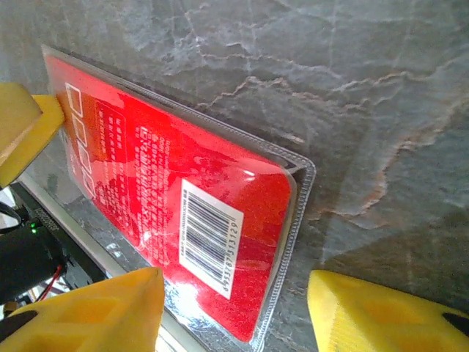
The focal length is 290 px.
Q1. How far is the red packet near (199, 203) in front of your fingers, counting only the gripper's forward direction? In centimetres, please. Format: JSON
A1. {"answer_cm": 2.2}

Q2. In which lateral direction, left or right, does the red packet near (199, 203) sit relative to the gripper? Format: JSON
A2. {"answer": "left"}

